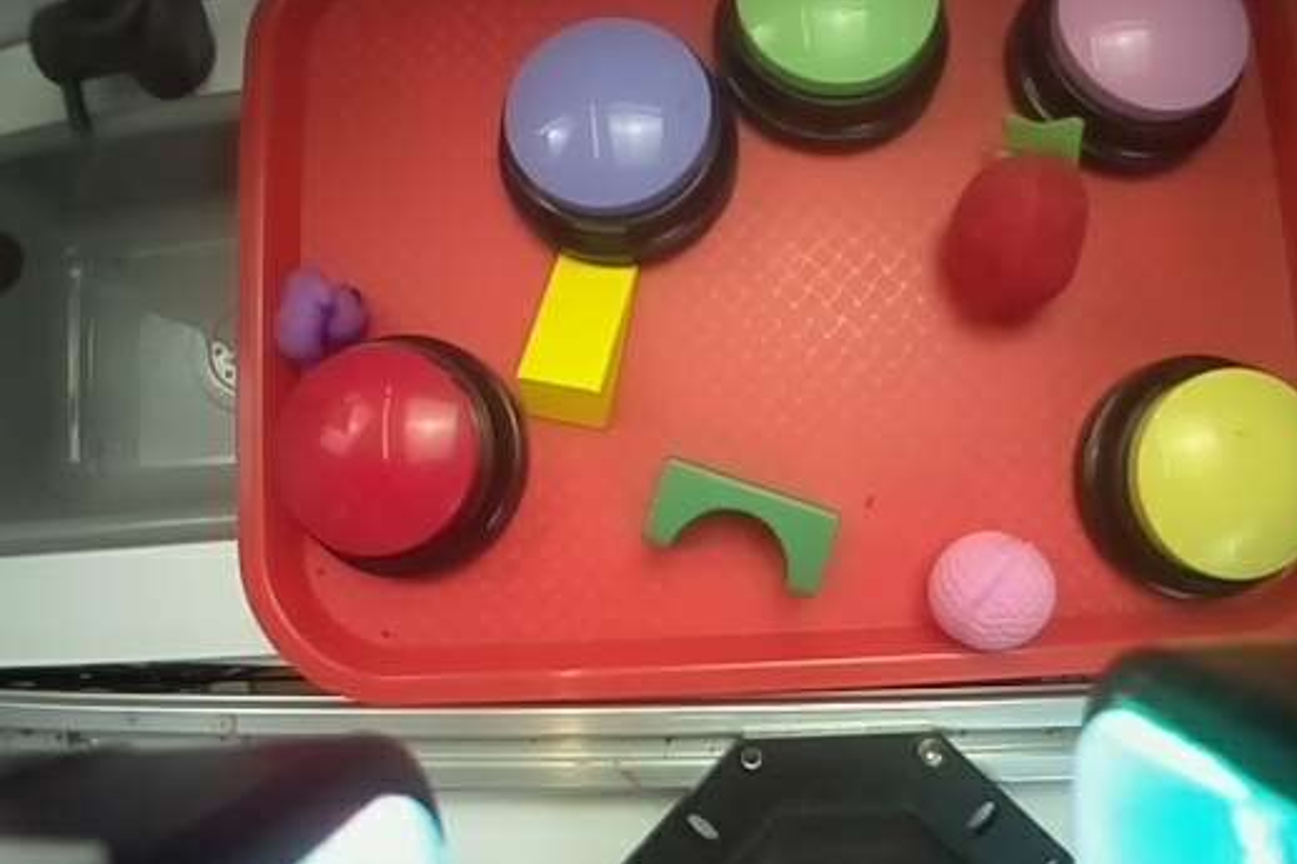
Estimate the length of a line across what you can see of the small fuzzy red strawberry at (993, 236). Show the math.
Real span ≈ 4.5 cm
Opposite edges: (946, 229), (1080, 251)
Span in pixels = √((1080 - 946)² + (251 - 229)²) = 136 px
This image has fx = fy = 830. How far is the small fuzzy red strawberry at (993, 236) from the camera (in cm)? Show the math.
Distance = focal length · real span / span in pixels = 830 · 4.5 / 136 = 27.5 cm
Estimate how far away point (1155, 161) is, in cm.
30.2
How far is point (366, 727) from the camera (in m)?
0.294
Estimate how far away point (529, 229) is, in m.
0.309
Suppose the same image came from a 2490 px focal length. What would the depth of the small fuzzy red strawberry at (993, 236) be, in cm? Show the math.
Distance = focal length · real span / span in pixels = 2490 · 4.5 / 136 = 82.4 cm
